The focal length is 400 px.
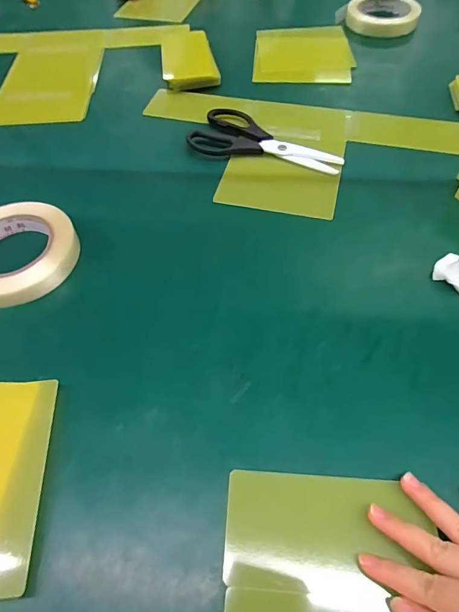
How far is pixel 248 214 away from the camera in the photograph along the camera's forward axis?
1.441 feet

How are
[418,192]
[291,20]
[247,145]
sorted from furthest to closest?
[291,20]
[247,145]
[418,192]

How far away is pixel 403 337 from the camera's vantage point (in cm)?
34.2

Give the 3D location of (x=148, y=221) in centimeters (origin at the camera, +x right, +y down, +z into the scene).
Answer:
(-8.9, -9.3, 44.0)

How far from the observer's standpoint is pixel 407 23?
0.650m

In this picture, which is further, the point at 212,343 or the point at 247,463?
the point at 212,343

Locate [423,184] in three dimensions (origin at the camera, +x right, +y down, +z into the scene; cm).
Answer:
(21.8, -13.6, 45.3)

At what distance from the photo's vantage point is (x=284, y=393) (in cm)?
31.6

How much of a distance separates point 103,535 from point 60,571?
3.1 centimetres

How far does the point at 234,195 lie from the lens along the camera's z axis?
45.3cm

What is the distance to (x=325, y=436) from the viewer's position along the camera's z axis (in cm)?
30.1

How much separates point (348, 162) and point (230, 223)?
0.550 feet

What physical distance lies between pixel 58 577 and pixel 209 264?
28.0 centimetres

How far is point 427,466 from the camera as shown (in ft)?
0.945

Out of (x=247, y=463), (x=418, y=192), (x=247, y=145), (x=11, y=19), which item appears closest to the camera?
(x=247, y=463)

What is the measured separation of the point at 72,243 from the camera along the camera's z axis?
1.302 ft

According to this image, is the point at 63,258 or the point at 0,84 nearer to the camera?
the point at 63,258

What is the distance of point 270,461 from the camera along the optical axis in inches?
11.50

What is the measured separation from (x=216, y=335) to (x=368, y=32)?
60.7 cm

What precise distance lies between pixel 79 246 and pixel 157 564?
29.5 cm

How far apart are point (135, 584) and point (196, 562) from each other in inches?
1.53

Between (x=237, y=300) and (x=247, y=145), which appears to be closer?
(x=237, y=300)

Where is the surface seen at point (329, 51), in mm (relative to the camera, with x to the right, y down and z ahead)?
(152, -388, 613)
